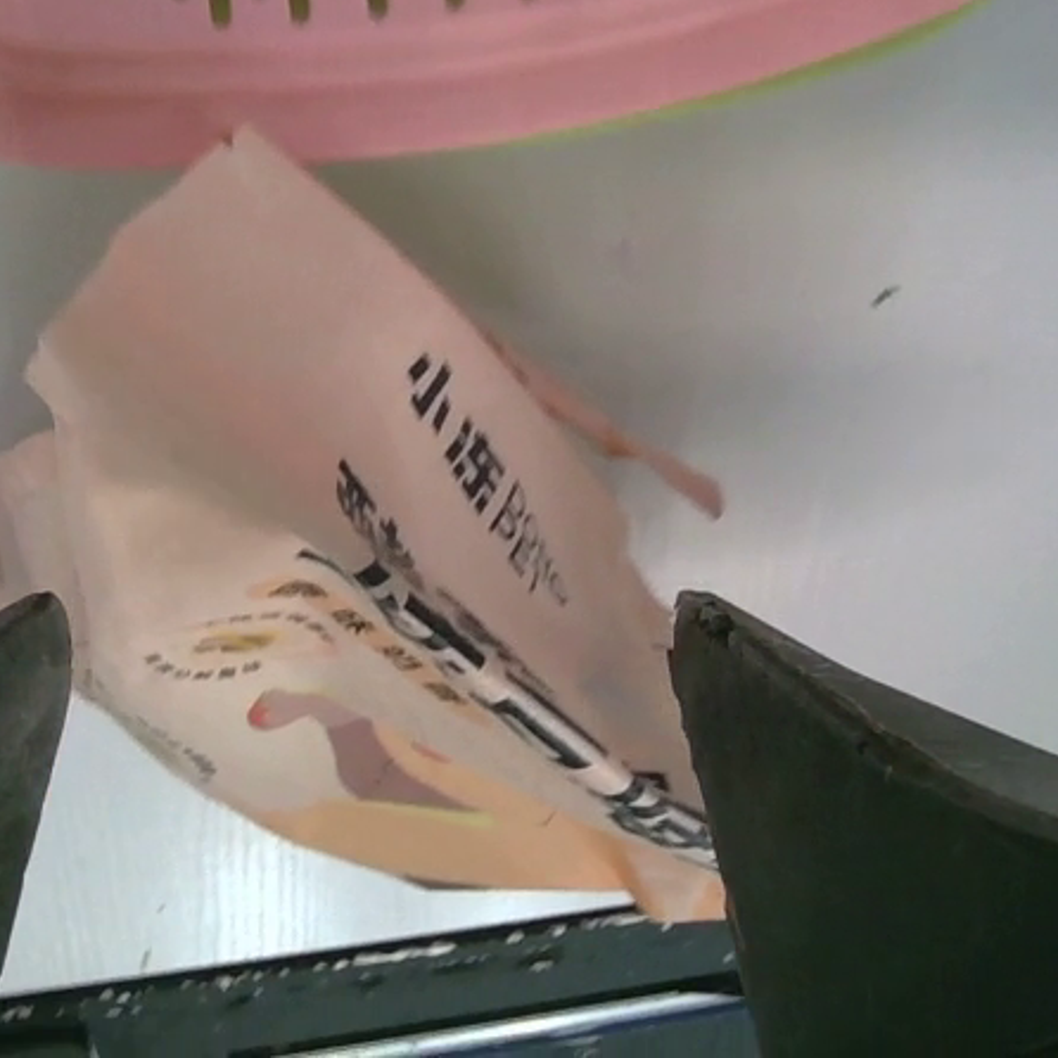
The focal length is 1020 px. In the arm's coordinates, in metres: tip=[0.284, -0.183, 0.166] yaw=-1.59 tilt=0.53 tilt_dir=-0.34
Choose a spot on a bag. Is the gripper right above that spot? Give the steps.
Bag: pixel (309, 513)
Spot straight below the gripper: (362, 595)
Offset right in the picture ≈ -0.006 m
Offset up in the picture ≈ 0.011 m
Picture right, in the arm's axes = (cos(yaw), sin(yaw)) = (cos(-1.59), sin(-1.59)) = (-0.019, -1.000)
Picture up, in the arm's axes = (-sin(yaw), cos(yaw)) = (1.000, -0.019)
Move = offset right * picture right + offset up * picture up = -0.006 * (-0.019, -1.000) + 0.011 * (1.000, -0.019) = (0.011, 0.006) m
New position = tip + move = (0.284, -0.183) + (0.011, 0.006) = (0.295, -0.177) m
Length of the move = sqrt(0.011^2 + 0.006^2) = 0.013 m
Lined up (within 0.02 m)? 0.013 < 0.02, so yes
